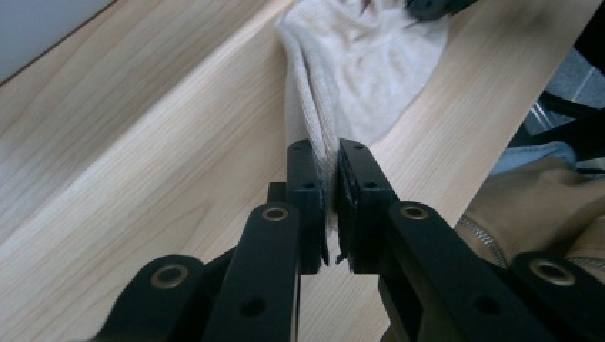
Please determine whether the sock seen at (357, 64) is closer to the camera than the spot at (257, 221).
nope

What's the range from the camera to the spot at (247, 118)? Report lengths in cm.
~16.0 cm

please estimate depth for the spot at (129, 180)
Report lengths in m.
~0.140 m

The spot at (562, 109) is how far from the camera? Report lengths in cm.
~112.2 cm

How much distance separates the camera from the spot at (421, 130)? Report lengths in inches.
~7.7 in

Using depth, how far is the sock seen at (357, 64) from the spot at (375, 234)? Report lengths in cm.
~12.6 cm

